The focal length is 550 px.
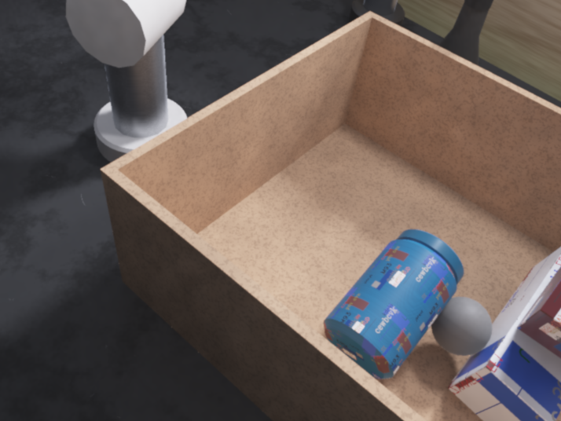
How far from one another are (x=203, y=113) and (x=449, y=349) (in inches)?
12.78

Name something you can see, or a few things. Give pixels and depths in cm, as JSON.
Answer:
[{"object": "ball", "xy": [463, 327], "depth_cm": 51.7}, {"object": "jar", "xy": [394, 302], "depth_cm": 48.7}, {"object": "box", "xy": [518, 366], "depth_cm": 48.7}]

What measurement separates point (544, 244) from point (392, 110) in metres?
0.25

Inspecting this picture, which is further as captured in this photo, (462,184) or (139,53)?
(462,184)

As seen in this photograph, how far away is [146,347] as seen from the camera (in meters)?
0.54

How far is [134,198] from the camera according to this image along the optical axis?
1.464ft

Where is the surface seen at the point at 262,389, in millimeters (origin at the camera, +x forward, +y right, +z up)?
(486, -16, -158)

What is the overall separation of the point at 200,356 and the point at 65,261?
0.19 meters

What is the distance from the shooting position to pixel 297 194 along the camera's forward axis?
696mm

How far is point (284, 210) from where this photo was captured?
677 mm

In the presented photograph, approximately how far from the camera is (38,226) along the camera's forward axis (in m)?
0.62

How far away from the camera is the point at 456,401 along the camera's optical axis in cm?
53.9

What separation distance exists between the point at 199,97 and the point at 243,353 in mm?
451

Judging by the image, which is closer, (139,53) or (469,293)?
(139,53)

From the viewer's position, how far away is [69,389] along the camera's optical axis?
1.666ft

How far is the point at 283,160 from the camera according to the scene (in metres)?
0.71

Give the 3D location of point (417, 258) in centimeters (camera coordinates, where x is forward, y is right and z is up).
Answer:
(50.8, 12.6, -4.4)
